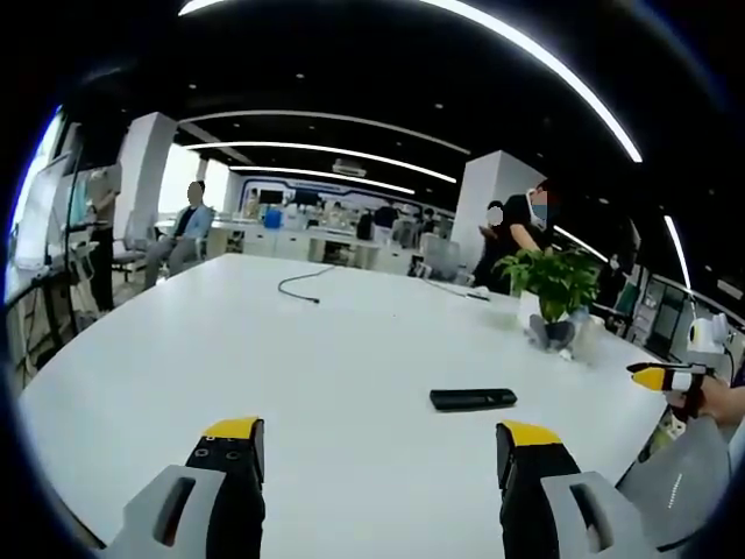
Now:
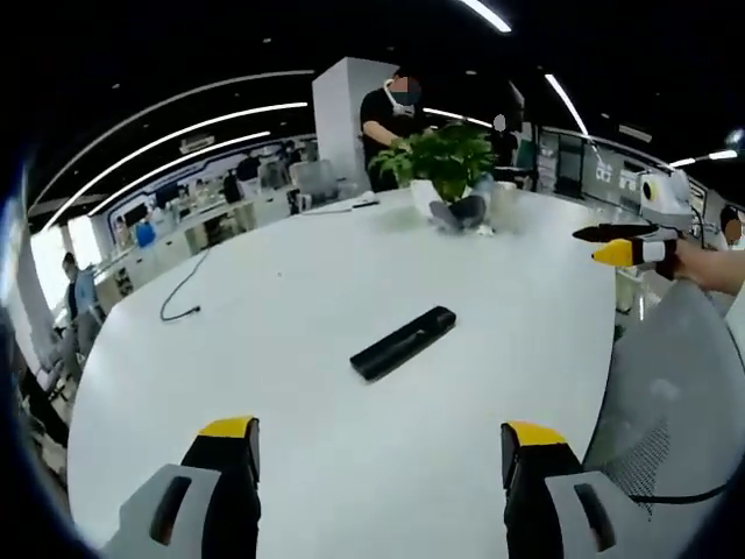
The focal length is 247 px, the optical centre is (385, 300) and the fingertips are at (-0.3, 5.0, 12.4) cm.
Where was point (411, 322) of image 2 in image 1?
[484, 389]
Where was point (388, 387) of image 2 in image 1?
[451, 423]
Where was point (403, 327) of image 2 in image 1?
[477, 389]
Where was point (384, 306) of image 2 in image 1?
[468, 373]
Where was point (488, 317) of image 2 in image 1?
[540, 412]
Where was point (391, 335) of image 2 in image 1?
[467, 391]
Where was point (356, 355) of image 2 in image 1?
[437, 390]
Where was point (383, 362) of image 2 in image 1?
[454, 404]
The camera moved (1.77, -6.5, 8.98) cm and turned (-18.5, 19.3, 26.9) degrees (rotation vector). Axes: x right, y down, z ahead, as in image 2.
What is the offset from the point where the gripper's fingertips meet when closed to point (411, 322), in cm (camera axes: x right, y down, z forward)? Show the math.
In image 1: (484, 389)
Lens distortion: too large to triangulate
Depth ~ 32.7 cm
Right of the camera = (x - centre x) * depth / focal length = (411 - 385) * 32.7 / 247 = 3.4 cm
Down from the camera = (y - centre y) * depth / focal length = (322 - 300) * 32.7 / 247 = 2.9 cm
From the fingertips = (right, down, depth) - fingertips = (3.4, 2.9, 32.7) - (-0.3, 5.0, 12.4) = (3.7, -2.1, 20.3) cm
Would closing now pinch that exact spot? no
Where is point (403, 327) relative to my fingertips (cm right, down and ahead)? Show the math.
In image 1: (477, 389)
Lens distortion: too large to triangulate
Depth ~ 31.9 cm
Right of the camera = (x - centre x) * depth / focal length = (403 - 385) * 31.9 / 247 = 2.3 cm
Down from the camera = (y - centre y) * depth / focal length = (327 - 300) * 31.9 / 247 = 3.5 cm
From the fingertips = (right, down, depth) - fingertips = (2.3, 3.5, 31.9) - (-0.3, 5.0, 12.4) = (2.6, -1.5, 19.5) cm
Would closing now pinch that exact spot? no
